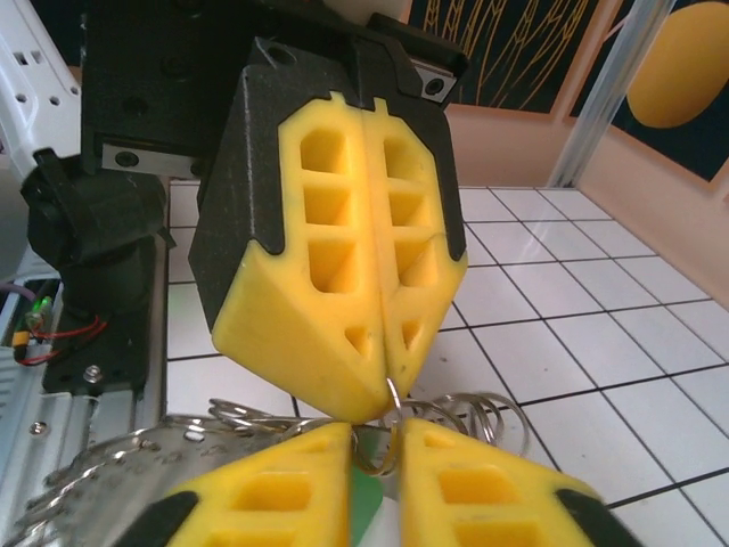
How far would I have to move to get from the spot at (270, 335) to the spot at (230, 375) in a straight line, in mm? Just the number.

317

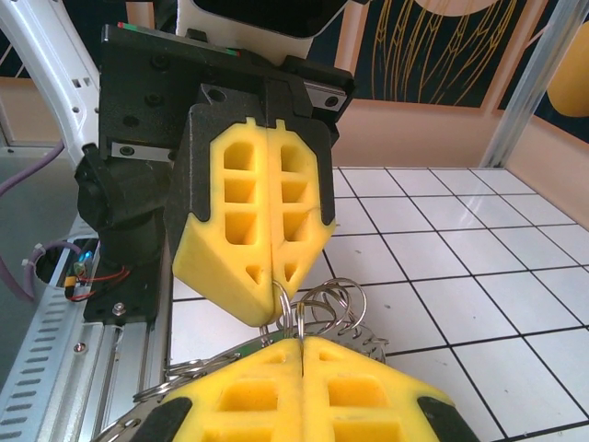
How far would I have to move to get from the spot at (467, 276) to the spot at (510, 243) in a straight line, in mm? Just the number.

139

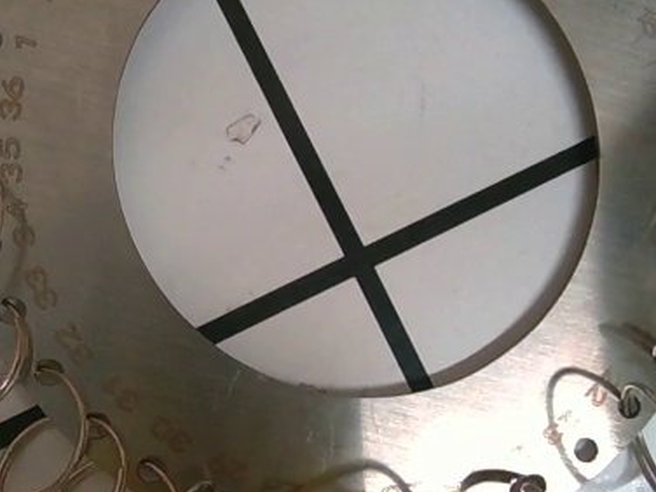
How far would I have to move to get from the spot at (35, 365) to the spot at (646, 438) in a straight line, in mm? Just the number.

108

